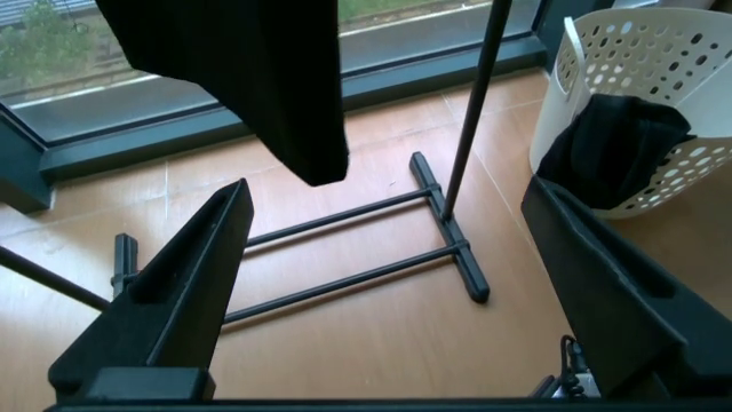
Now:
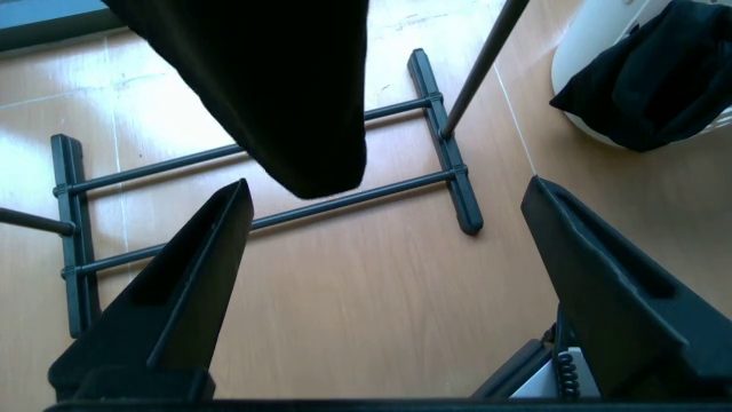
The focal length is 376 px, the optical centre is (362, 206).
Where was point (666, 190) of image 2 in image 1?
[652, 253]
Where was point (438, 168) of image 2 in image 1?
[443, 245]
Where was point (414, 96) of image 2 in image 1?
[417, 188]
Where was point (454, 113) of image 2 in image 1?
[450, 193]
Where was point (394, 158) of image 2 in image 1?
[404, 240]
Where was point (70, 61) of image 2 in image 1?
[137, 179]
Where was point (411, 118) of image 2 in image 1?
[416, 206]
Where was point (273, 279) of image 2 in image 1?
[300, 353]
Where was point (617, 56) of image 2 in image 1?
[569, 140]
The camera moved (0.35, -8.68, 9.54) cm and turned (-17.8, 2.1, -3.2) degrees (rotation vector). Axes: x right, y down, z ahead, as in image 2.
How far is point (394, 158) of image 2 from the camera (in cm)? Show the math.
In image 1: (404, 240)
Lens distortion: small
Without the rotation = (404, 240) rotated by (17.8, -2.1, 3.2) degrees = (392, 124)
Parallax in y = 124 - 158 = -34 px
Pixels from centre = 124 - 206 = -82 px
Depth = (focal length * move down - pixels from centre * move ahead) / parallax = (376 * (-8.68) - (-82) * 9.54) / (-34) = (-3263.68 - (-782.28)) / (-34) = -2481.4 / (-34) = 73.0 cm
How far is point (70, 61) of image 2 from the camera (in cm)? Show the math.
In image 1: (137, 179)
Lens distortion: small
Without the rotation = (137, 179) rotated by (17.8, -2.1, 3.2) degrees = (104, 38)
Parallax in x = 104 - 70 = 34 px
Pixels from centre = 104 - 362 = -258 px
Depth = (focal length * move right - pixels from centre * move ahead) / parallax = (376 * 0.35 - (-258) * 9.54) / 34 = (131.6 - (-2461.32)) / 34 = 2592.92 / 34 = 76.3 cm
